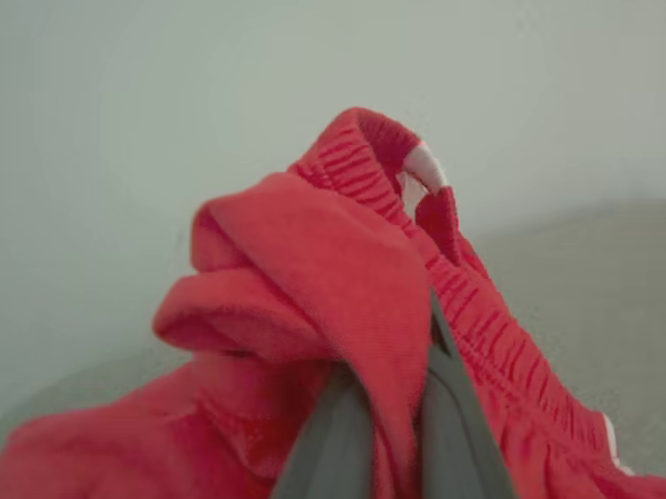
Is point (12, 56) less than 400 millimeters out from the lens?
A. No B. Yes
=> B. Yes
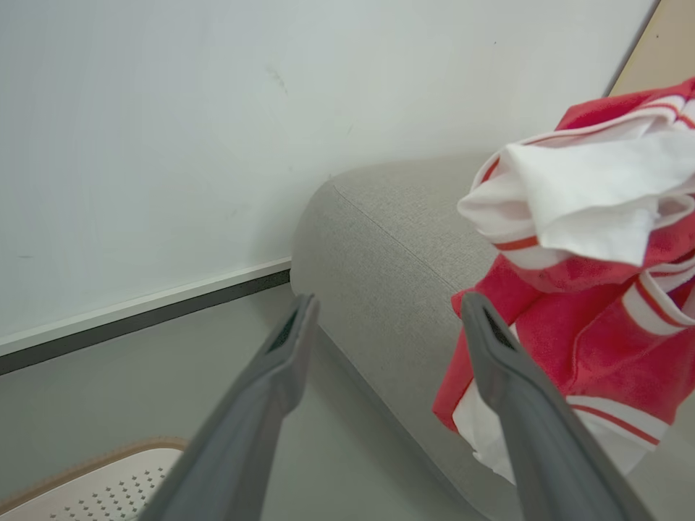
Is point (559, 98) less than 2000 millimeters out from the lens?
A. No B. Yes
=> B. Yes
